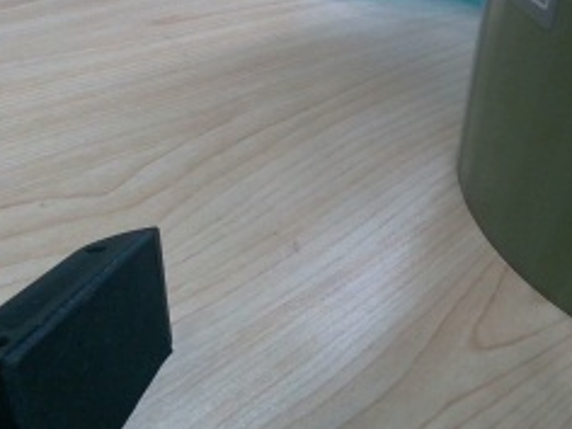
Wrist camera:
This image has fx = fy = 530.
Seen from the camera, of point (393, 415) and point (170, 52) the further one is point (170, 52).
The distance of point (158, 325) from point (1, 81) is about 18 cm.
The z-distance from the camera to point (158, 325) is 10 cm.
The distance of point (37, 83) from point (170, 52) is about 6 cm.
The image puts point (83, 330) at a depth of 7 cm.
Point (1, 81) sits 23 cm from the camera.
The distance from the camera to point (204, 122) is 21 cm.
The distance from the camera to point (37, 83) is 23 cm.
